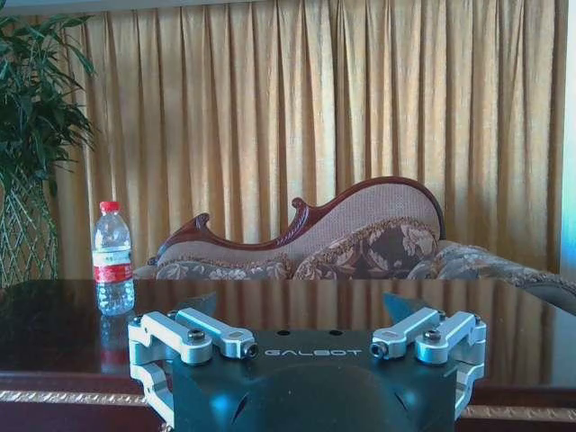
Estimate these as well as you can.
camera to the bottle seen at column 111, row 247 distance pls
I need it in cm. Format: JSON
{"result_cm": 62.6}
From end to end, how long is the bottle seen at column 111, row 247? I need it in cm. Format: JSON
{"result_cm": 20.6}
